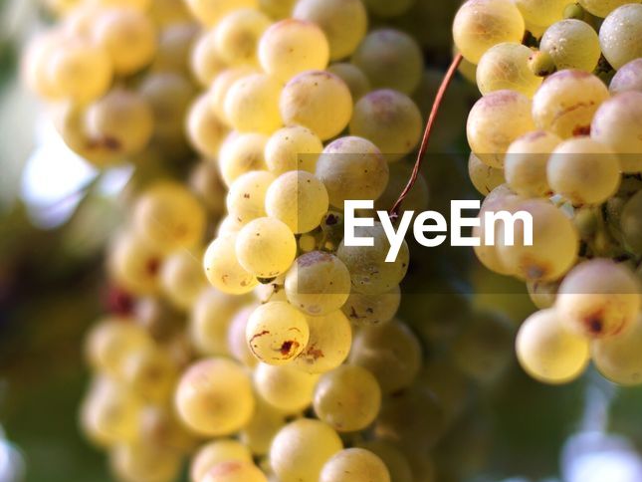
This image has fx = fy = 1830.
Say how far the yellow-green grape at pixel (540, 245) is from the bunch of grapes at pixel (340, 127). About 0.062m.
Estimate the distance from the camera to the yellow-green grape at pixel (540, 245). About 0.287m.
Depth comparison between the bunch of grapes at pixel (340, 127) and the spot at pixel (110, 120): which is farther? The spot at pixel (110, 120).
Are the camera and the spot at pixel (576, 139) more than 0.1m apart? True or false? True.
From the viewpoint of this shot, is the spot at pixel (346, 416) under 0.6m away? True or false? True.
